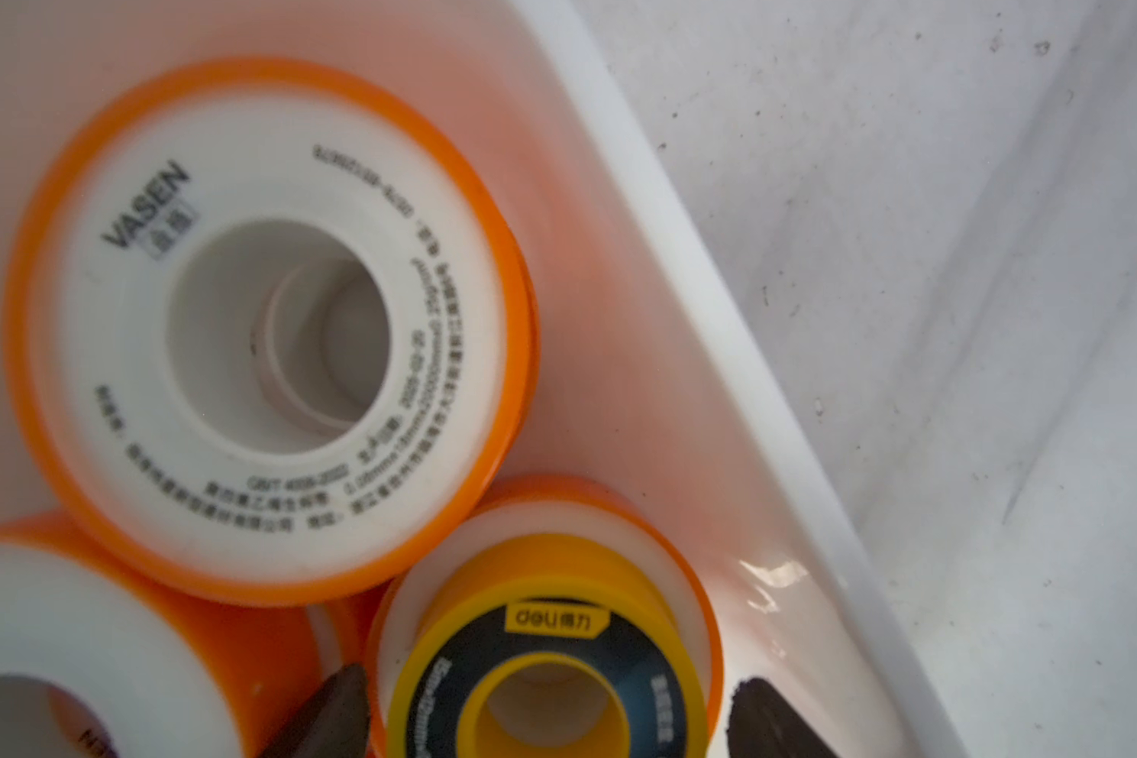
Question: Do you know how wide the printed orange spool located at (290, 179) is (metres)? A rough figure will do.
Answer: 0.07 m.

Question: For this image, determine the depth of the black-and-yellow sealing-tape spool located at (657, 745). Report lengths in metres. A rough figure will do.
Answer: 0.09 m.

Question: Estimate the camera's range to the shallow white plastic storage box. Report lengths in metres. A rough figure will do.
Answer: 0.06 m.

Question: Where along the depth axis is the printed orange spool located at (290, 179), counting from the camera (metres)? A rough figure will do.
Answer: 0.07 m.

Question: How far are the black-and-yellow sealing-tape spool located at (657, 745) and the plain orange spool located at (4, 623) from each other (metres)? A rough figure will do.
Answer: 0.10 m.

